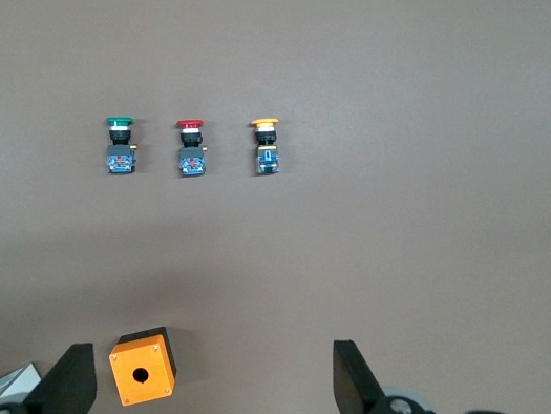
(1) From the camera, how far is the orange box, in centimeters? Number only.
Solution: 56.6
(2) Jaw opening for the orange box, in centimeters? Number only.
Solution: 8.2
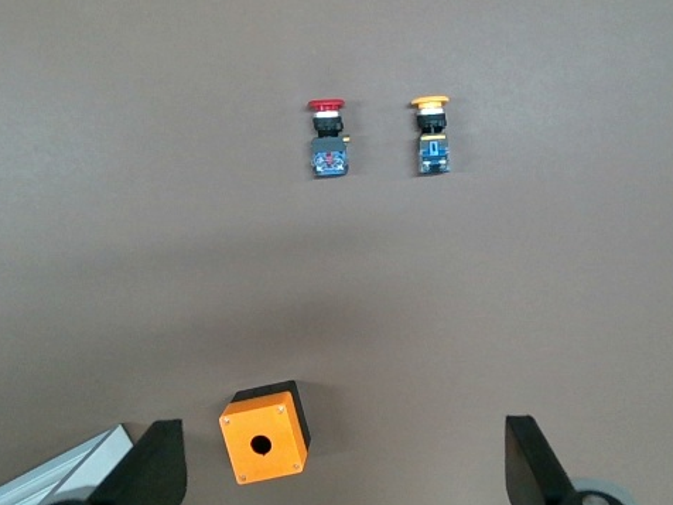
(3) From the camera, how far is the orange box, in centimeters? Number only.
Solution: 56.9
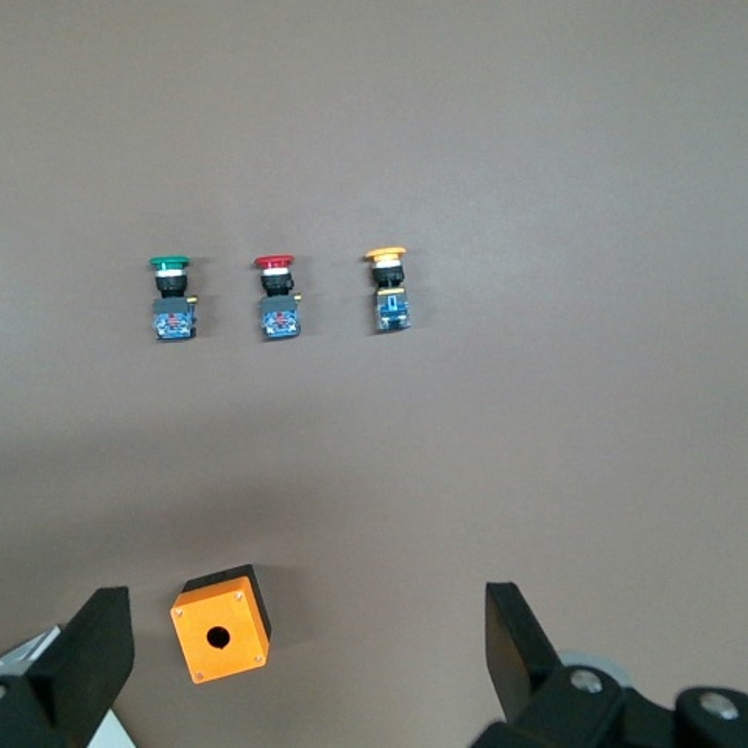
(4) From the camera, how far is the orange box, in centimeters? Number only.
Solution: 56.6
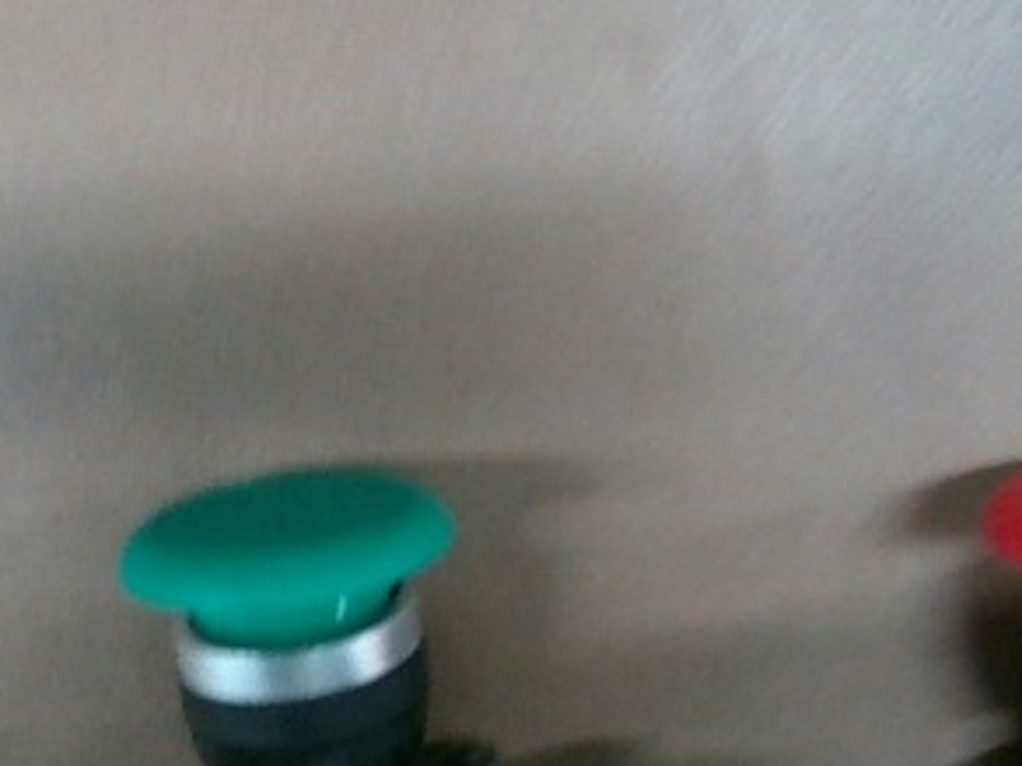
(5) From the camera, how far is the green-capped button, in centimeters? Number only.
Solution: 14.9
